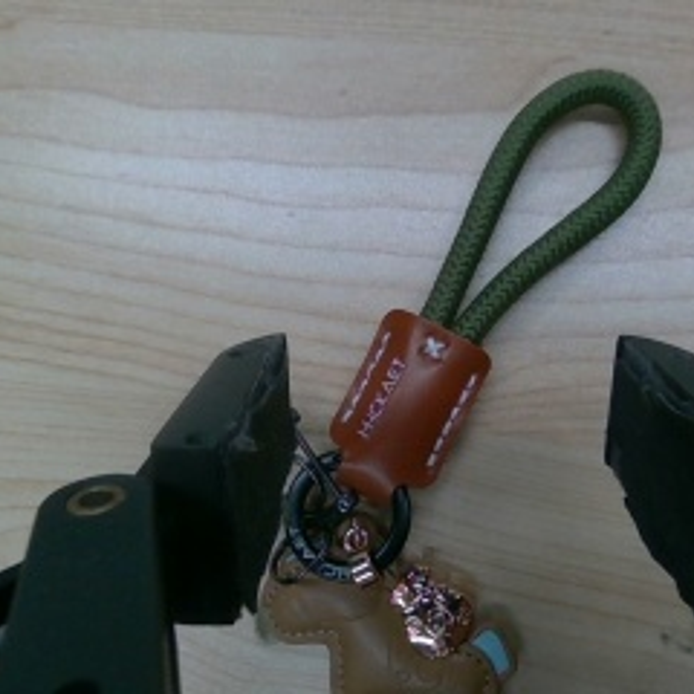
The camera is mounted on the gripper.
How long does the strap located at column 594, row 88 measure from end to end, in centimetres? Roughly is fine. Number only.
6

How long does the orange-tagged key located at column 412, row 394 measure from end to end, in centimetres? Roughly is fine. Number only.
4

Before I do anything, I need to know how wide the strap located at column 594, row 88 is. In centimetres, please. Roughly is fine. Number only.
3

